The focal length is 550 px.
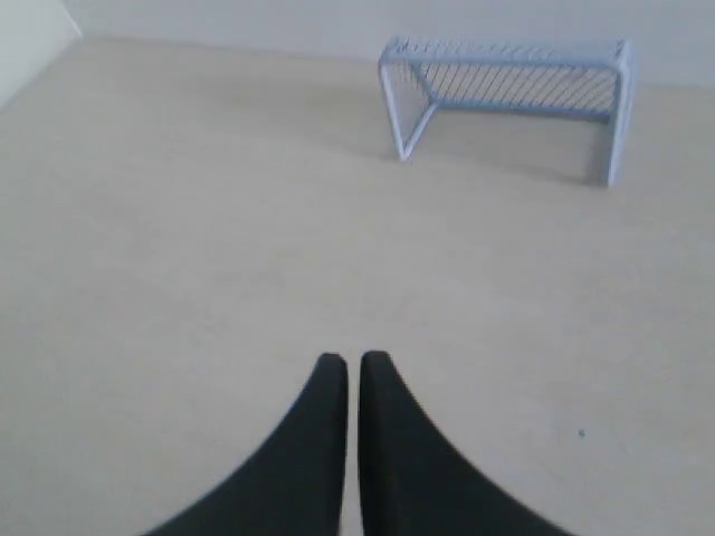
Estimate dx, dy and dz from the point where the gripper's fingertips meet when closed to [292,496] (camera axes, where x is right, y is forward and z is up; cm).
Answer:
(-0.7, -5.4, 0.2)

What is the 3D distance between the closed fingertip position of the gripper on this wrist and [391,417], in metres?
0.033

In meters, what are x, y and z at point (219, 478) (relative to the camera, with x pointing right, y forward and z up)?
(-0.103, 0.419, -0.176)

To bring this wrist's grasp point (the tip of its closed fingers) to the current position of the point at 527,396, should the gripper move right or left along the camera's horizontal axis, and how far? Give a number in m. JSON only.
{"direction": "right", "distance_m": 0.124}

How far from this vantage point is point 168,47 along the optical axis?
93.9 cm

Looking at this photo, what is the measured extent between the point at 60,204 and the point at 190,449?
0.430 m

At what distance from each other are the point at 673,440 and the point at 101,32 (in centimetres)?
106.9

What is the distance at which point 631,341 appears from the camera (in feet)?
1.320

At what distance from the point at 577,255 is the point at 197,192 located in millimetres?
428

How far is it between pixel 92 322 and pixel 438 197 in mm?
372

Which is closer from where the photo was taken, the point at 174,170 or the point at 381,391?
the point at 381,391

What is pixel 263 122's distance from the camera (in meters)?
0.716

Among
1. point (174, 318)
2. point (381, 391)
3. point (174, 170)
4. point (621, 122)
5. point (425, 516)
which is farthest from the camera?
point (174, 170)

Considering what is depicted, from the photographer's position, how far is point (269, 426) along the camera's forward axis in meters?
0.437

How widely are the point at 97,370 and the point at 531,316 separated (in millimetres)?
395

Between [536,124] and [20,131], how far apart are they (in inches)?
31.08

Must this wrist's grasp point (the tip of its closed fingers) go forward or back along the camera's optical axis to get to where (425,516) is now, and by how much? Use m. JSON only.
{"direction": "back", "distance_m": 0.058}

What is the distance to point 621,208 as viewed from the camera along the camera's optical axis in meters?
0.478

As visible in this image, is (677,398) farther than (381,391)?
Yes

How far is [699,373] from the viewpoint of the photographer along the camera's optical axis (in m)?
0.375

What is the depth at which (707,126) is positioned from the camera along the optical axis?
1.667 ft

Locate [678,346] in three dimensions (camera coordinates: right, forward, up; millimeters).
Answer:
(227, 390, -71)

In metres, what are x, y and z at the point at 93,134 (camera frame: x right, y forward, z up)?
(-0.385, 0.815, 0.163)

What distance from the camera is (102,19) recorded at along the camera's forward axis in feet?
3.221

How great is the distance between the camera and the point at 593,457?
36.0cm

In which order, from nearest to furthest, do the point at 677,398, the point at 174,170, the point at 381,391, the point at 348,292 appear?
the point at 381,391
the point at 677,398
the point at 348,292
the point at 174,170
